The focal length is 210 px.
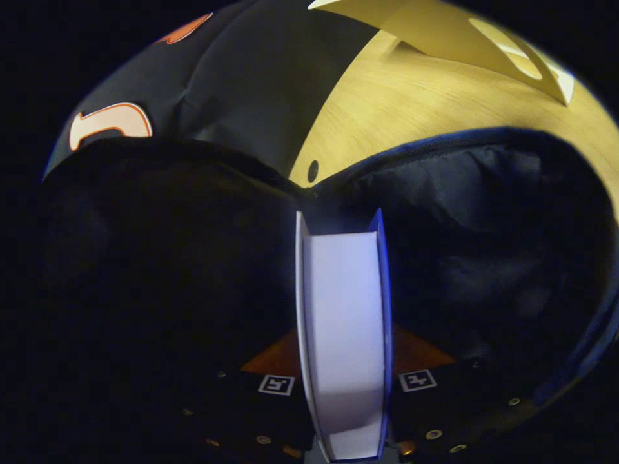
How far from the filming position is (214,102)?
31.1 cm

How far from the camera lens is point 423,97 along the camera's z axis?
0.17 metres

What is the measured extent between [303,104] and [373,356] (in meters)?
0.56

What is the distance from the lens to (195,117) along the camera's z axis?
324 mm

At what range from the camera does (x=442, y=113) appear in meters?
0.15

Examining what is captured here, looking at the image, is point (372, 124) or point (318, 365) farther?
point (372, 124)

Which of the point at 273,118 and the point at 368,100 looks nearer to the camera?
the point at 368,100

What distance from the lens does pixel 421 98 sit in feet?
0.58

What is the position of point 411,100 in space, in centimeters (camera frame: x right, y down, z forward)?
(12.2, -19.5, 19.0)

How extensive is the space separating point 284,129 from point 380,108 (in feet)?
0.95

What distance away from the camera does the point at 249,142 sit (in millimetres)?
458

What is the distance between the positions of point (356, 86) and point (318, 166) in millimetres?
214

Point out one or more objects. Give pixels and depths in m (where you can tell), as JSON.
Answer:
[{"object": "book", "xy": [343, 290]}, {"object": "table", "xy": [414, 116], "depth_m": 0.191}]

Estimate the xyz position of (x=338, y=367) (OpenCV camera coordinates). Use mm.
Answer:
(11, 70, 76)

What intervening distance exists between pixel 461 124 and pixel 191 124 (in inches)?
18.62

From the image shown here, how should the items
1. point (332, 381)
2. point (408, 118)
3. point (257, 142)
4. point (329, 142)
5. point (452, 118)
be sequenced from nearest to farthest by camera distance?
point (332, 381) < point (452, 118) < point (408, 118) < point (329, 142) < point (257, 142)

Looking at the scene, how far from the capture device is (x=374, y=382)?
69mm

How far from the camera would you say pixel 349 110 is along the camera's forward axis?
0.32 meters
